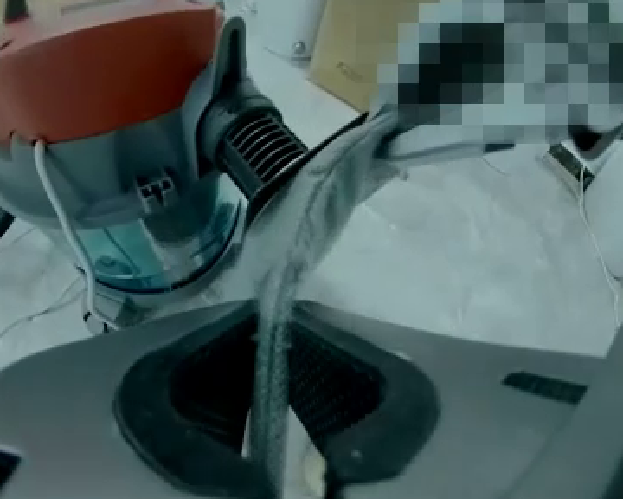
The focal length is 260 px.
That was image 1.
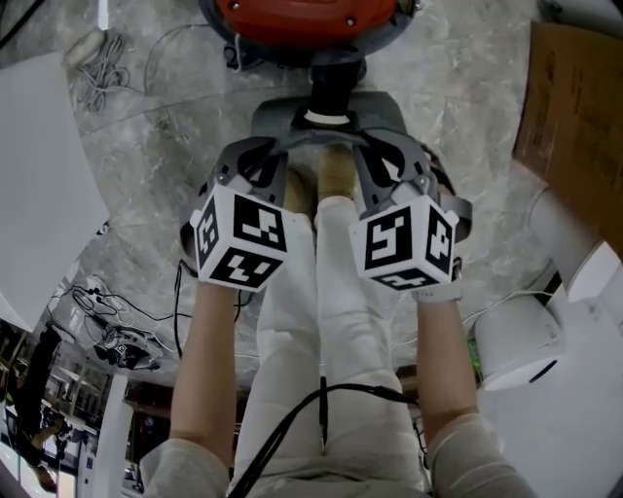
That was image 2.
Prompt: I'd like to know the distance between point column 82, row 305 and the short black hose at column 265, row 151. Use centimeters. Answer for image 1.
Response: 47.3 centimeters.

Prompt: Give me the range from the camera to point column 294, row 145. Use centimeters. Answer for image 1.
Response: 13.6 centimeters.

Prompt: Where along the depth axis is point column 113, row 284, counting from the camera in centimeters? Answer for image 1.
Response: 31.5 centimeters.

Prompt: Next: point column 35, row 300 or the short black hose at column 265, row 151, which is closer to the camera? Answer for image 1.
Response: The short black hose at column 265, row 151.

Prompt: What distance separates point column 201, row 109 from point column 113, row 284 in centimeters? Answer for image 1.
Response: 31.2 centimeters.

